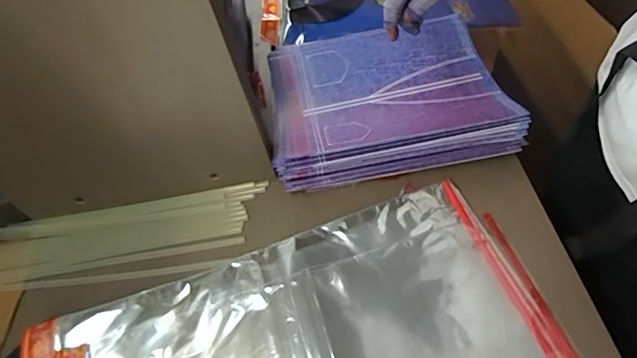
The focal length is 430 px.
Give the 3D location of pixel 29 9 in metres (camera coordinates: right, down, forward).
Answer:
(-0.239, -0.143, 0.361)

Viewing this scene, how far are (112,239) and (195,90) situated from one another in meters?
0.212

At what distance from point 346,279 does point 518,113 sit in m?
0.271

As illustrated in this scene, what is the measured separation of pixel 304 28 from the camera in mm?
709

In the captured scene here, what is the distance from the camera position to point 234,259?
1.594 feet

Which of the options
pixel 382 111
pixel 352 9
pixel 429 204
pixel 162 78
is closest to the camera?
pixel 162 78

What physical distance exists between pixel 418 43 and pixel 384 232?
0.283m

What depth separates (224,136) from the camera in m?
0.493

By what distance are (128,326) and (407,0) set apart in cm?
45.7

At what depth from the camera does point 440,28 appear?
58.8 centimetres

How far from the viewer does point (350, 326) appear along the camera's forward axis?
44.2cm

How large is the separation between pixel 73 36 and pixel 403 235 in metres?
0.375

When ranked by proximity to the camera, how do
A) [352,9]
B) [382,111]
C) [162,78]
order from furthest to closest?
[352,9], [382,111], [162,78]

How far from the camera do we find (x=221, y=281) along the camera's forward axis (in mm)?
473

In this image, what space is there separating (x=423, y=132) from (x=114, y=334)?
14.87 inches

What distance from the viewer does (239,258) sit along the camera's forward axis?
0.485m

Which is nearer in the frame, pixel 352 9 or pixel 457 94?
pixel 457 94

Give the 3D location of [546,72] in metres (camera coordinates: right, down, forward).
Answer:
(0.563, -0.264, 0.996)

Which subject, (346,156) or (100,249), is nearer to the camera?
(346,156)

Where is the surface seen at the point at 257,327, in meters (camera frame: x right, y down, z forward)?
(-0.059, 0.147, 0.449)

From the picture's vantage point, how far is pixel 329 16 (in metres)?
0.724

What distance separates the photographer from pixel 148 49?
1.343ft
